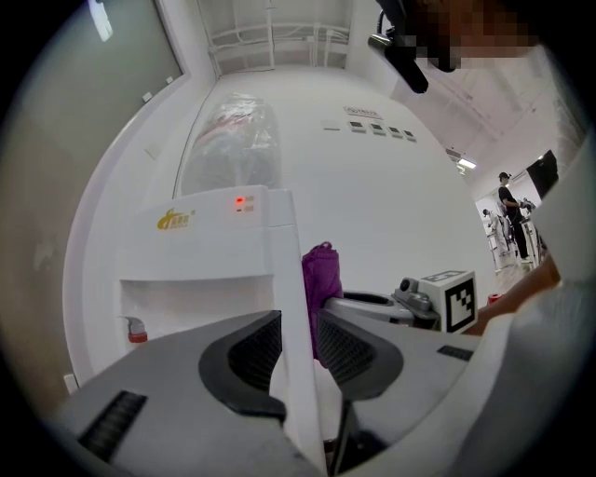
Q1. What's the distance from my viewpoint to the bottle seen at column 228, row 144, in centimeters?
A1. 22.0 centimeters

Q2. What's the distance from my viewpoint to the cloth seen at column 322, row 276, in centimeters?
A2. 15.7 centimeters

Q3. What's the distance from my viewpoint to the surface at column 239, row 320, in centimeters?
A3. 8.5 centimeters

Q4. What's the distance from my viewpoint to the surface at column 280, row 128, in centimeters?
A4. 61.6 centimeters

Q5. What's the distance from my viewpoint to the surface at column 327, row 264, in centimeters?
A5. 15.9 centimeters

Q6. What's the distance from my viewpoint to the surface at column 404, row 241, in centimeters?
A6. 45.6 centimeters

